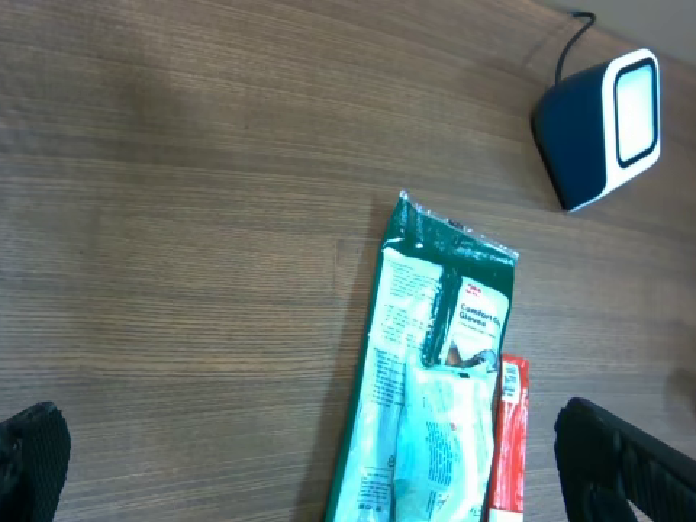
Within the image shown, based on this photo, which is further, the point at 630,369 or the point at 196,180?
the point at 630,369

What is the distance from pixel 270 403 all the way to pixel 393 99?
263 millimetres

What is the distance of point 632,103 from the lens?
41.9cm

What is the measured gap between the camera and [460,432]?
0.320m

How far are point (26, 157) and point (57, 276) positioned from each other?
0.240 feet

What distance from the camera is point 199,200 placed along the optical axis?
0.309 metres

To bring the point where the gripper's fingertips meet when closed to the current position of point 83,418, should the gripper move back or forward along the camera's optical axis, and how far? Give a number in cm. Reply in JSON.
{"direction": "forward", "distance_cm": 16.3}

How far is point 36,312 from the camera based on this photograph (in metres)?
0.255

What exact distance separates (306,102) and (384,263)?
0.137m

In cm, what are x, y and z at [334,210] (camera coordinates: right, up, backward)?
(-1.1, 3.8, -35.6)

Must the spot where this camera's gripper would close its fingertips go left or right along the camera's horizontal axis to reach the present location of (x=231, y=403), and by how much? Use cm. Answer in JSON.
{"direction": "left", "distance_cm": 6.8}

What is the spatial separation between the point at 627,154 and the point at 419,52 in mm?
202

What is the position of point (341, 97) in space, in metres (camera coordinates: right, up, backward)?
(-0.006, 0.130, -0.375)

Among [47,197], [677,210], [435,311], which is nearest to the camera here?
[47,197]

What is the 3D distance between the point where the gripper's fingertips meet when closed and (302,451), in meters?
0.242

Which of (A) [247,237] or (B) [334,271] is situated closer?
(A) [247,237]

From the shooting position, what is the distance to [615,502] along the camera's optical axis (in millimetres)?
77

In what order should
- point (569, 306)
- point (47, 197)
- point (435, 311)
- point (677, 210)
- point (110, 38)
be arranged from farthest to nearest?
point (677, 210) → point (569, 306) → point (435, 311) → point (110, 38) → point (47, 197)

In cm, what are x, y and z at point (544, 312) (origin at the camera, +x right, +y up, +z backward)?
(17.9, -4.7, -44.4)

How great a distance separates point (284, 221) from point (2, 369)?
0.193m

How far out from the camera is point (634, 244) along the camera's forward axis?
52.5 cm

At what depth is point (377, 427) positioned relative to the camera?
0.324 meters

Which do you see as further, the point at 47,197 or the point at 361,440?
the point at 361,440

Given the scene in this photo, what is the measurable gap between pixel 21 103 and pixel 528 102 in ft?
1.428

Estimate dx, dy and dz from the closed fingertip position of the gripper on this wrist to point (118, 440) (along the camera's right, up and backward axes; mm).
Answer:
(-127, -71, -170)

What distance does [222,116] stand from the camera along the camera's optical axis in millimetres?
325

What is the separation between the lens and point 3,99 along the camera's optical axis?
26.2 cm
